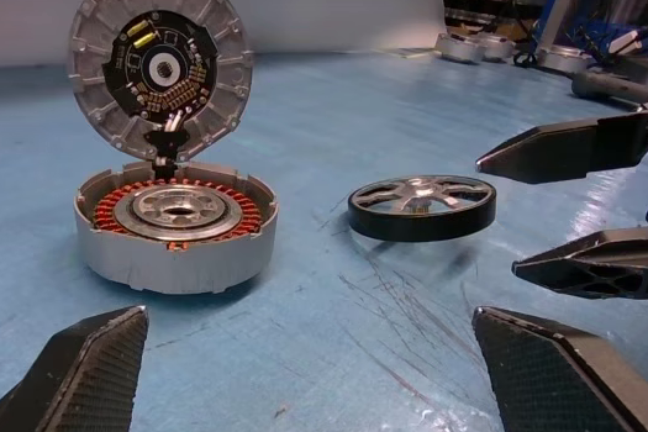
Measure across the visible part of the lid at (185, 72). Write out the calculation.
True span ~ 9.0 cm
Endpoints: (69, 72), (251, 72)
Apparent span = 251 - 69 = 182 px
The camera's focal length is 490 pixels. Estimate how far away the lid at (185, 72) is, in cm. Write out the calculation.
Depth = focal length * true span / apparent span = 490 * 9.0 / 182 = 24.2 cm
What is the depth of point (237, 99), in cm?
25.9
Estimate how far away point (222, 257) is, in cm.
20.3
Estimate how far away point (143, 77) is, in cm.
23.9
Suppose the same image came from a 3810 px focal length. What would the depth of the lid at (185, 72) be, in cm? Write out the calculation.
Depth = focal length * true span / apparent span = 3810 * 9.0 / 182 = 188.4 cm
